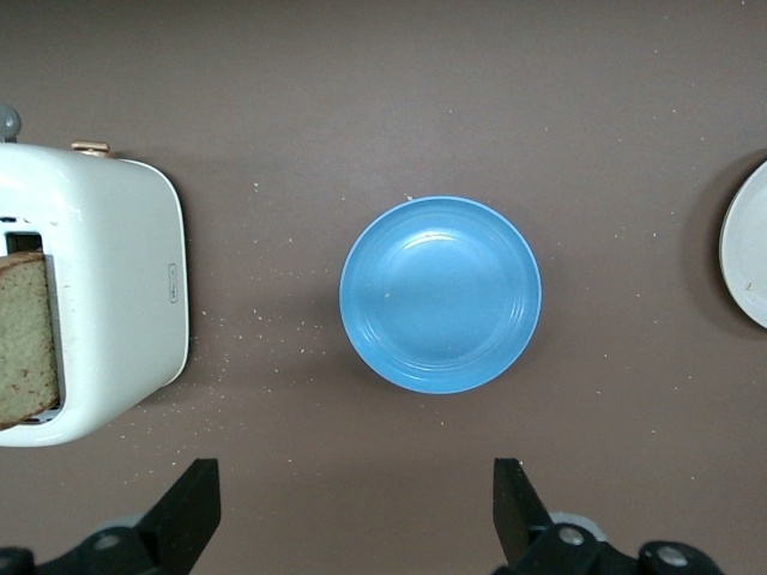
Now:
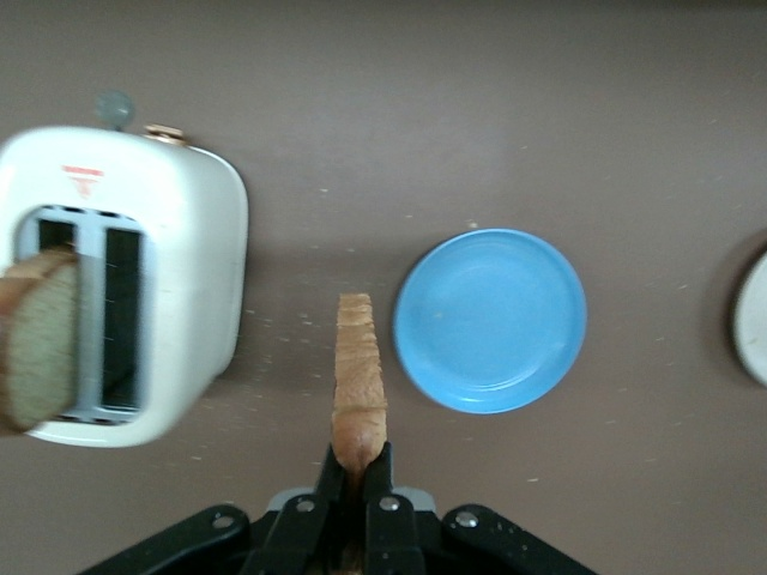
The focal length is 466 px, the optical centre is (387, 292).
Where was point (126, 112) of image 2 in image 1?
[11, 123]
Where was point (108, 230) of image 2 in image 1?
[7, 235]
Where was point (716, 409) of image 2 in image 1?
[720, 367]
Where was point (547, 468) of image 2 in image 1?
[534, 450]
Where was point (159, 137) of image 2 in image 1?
[85, 151]
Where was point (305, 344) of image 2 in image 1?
[259, 339]
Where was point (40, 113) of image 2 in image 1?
out of view
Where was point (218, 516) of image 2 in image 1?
on the gripper
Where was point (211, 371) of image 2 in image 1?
[153, 370]
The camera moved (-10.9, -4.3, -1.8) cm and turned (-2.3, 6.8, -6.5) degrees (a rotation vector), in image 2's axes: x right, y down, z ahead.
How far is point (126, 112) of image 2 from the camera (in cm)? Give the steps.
Match in image 1: (11, 123)
Lens distortion: small
Without the rotation = (11, 123) rotated by (2.3, -6.8, 6.5) degrees = (-72, 30)
Parallax in x = -72 - 126 = -198 px
Pixels from centre = -72 - 387 = -459 px
Depth = (focal length × move right - pixels from centre × move ahead) / parallax = (466 × (-10.9) - (-459) × (-1.8)) / (-198) = (-5079.4 - 826.2) / (-198) = -5905.6 / (-198) = 29.8 cm
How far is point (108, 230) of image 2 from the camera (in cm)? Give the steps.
Match in image 1: (7, 235)
Lens distortion: small
Without the rotation = (7, 235) rotated by (2.3, -6.8, 6.5) degrees = (-88, 157)
Parallax in x = -88 - 108 = -196 px
Pixels from centre = -88 - 387 = -475 px
Depth = (focal length × move right - pixels from centre × move ahead) / parallax = (466 × (-10.9) - (-475) × (-1.8)) / (-196) = (-5079.4 - 855) / (-196) = -5934.4 / (-196) = 30.3 cm
